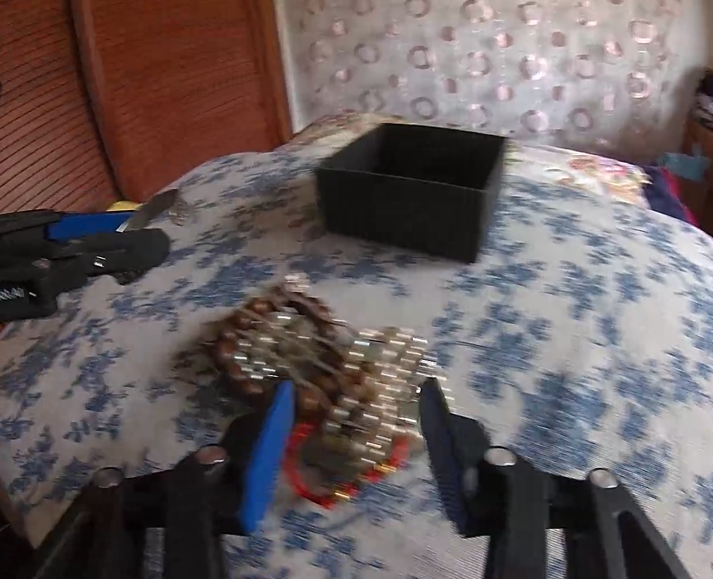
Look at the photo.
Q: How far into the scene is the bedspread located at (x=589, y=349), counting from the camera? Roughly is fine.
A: approximately 17 cm
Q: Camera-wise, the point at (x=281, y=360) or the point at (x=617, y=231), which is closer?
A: the point at (x=281, y=360)
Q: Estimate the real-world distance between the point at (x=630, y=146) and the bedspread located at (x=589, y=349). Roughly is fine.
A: approximately 212 cm
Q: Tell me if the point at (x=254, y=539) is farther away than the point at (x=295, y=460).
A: no
